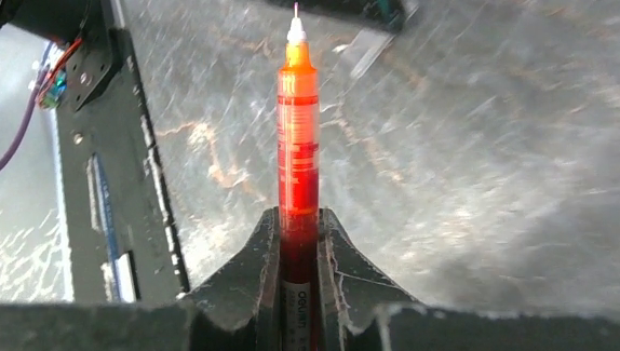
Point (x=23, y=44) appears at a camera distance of 56.1 centimeters.
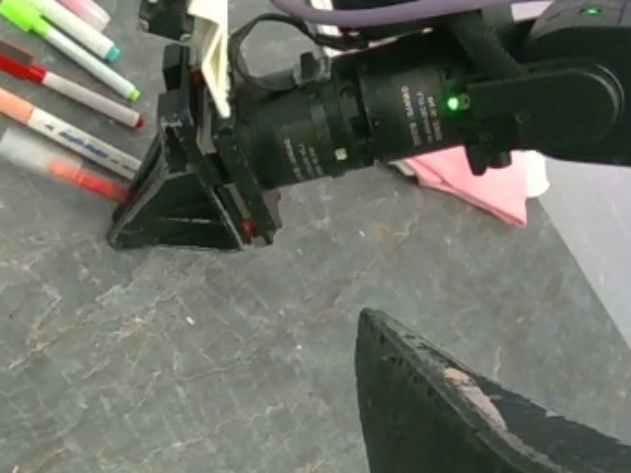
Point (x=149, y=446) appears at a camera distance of 40.1 centimeters.
